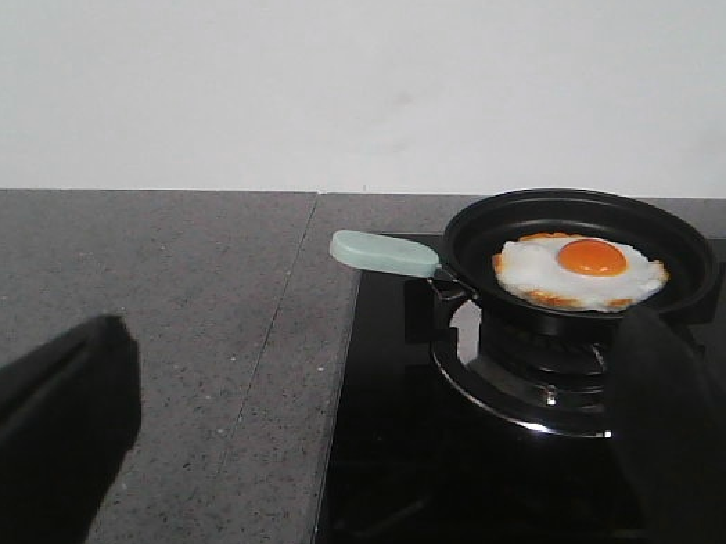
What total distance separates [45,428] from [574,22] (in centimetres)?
63.7

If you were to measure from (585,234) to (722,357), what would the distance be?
0.123 meters

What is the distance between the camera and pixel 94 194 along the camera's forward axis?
0.738 meters

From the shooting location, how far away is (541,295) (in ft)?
1.332

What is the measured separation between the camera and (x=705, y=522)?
0.080 metres

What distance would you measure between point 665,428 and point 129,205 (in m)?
0.692

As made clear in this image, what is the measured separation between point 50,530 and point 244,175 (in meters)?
0.667

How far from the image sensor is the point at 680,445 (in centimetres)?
8.5

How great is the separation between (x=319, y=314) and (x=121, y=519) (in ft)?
0.675

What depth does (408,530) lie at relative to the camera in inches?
13.89

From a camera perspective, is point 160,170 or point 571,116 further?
point 160,170

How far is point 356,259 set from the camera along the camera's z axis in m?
0.369

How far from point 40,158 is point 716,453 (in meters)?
0.772

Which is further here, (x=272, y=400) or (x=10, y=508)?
(x=272, y=400)

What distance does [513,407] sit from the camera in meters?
0.413

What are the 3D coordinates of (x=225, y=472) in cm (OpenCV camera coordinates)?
(-7.7, 11.2, 39.6)

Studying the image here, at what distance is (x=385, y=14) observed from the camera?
62.7 cm

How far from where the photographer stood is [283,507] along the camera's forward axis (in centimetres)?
37.4

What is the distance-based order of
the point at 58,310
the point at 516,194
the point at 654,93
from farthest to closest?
the point at 654,93 → the point at 58,310 → the point at 516,194

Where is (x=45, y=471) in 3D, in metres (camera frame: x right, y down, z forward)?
(-0.035, 0.022, 0.079)

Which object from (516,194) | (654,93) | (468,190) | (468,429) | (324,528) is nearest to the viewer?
(324,528)

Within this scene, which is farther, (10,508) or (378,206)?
(378,206)

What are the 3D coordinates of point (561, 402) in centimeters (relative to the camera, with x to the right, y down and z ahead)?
(12.0, 7.8, 41.4)
